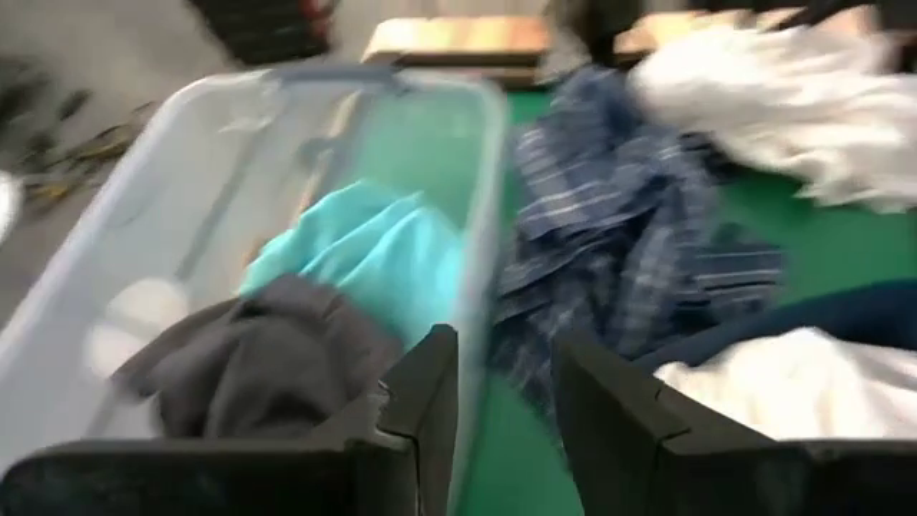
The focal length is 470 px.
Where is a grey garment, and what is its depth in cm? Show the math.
Position in the image: (262, 364)
Edges: (165, 433), (348, 301)
Size in the image = √((348 − 165)² + (433 − 301)²) = 226 px
Physical size ≈ 15.9 cm
Depth = focal length × physical size / size in the image = 470 × 15.9 / 226 = 33.1 cm
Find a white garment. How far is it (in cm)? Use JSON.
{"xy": [788, 93], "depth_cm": 51.8}
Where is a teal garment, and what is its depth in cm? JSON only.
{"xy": [374, 244], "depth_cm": 42.2}
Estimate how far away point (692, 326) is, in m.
0.446
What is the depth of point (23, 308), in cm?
34.6
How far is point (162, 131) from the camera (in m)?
0.428
